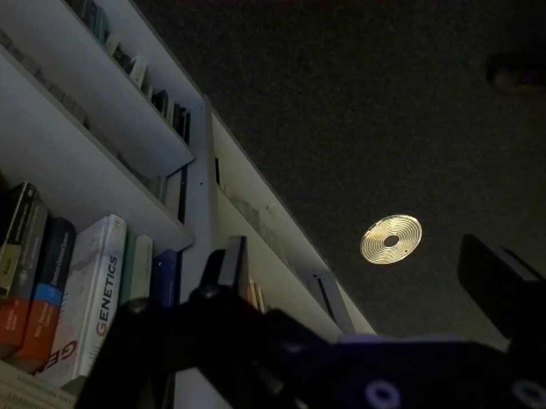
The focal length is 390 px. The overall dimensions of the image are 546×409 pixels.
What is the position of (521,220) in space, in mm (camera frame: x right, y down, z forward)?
(1281, 81, 1989)

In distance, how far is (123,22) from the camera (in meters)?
1.134

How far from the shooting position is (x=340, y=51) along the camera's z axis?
1362 mm

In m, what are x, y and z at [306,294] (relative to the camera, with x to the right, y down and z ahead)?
(0.115, 0.310, 1.338)

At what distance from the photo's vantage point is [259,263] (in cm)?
121.9

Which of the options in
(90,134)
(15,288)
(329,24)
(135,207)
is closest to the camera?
(15,288)

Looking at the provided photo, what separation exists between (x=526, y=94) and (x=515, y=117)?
0.102 m

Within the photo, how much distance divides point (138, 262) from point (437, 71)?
51.80 inches

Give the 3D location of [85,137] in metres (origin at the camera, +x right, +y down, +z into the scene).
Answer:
(-0.278, -0.100, 0.580)

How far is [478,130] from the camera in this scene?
164.0cm

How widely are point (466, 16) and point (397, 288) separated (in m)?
1.373

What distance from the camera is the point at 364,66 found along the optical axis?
140.5cm

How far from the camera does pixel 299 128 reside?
150.5 centimetres

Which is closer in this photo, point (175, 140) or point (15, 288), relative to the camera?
point (15, 288)

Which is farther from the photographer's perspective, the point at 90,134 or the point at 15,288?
the point at 90,134

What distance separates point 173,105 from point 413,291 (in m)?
1.651

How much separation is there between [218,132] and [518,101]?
123.5 centimetres

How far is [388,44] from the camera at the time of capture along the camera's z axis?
4.501ft

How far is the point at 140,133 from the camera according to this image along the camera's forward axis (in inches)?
36.67

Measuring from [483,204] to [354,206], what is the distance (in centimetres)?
66.7

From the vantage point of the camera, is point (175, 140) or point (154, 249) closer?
point (154, 249)

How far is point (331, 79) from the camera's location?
1.414 metres

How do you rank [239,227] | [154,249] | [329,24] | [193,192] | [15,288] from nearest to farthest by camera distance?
[15,288], [154,249], [193,192], [239,227], [329,24]
